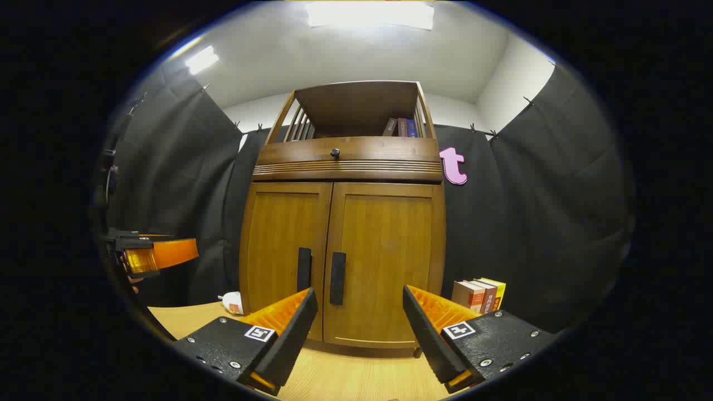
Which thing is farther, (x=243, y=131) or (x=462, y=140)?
(x=243, y=131)

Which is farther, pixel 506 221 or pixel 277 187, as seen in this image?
pixel 506 221

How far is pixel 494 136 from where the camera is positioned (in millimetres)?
948

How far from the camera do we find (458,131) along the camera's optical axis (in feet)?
3.298

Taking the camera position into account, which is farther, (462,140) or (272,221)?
(462,140)

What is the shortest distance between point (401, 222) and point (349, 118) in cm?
75.0

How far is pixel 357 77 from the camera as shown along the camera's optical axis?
1.472 metres

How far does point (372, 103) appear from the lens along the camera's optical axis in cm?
72.1

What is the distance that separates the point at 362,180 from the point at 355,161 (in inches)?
2.56

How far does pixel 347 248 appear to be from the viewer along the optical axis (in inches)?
15.55

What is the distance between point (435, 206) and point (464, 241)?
2.047 feet

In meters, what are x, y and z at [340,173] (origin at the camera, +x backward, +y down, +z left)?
(-0.451, -0.092, 0.045)

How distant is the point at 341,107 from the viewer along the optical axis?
767mm

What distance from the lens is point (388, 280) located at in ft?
1.184

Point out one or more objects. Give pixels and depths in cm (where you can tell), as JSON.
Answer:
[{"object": "pale wooden tabletop", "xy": [345, 379]}, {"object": "small dark knob", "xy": [335, 152], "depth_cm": 45.0}, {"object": "small white container", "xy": [231, 303], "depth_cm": 44.8}]

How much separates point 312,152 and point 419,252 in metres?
0.415

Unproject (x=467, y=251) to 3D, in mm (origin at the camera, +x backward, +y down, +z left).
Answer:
(-796, 284, -592)

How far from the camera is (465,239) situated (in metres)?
0.815
